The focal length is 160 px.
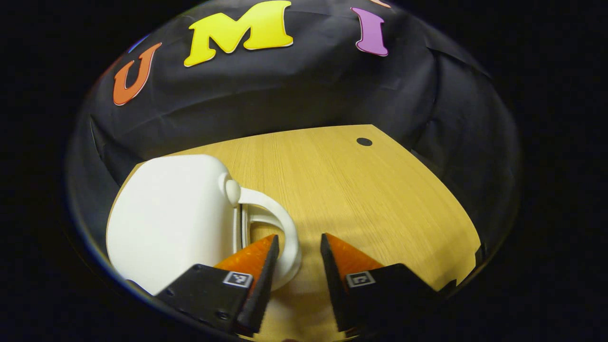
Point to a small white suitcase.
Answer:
[171,213]

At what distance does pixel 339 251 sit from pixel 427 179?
401 mm

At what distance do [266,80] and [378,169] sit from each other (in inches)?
16.95

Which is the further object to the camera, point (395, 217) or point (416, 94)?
point (416, 94)

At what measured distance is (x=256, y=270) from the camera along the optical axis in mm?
76

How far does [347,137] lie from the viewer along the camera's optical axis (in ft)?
1.595

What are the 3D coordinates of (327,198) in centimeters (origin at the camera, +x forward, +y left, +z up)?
(29.3, -5.0, -5.9)

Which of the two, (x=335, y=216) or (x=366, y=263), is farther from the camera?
(x=335, y=216)

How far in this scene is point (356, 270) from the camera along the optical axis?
0.241 feet

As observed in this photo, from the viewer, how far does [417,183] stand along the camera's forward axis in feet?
1.041

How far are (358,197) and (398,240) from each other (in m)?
0.131

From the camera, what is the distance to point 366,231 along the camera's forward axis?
0.232 metres

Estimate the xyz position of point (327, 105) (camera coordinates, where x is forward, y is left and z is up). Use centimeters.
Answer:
(47.0, -8.6, 26.6)

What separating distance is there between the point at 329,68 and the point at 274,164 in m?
0.389

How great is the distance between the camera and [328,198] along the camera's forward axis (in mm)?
294

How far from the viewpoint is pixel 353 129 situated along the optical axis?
53.0 cm

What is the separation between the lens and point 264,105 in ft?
1.374

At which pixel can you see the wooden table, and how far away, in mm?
[370, 199], 288 mm

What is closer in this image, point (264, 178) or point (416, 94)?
point (264, 178)
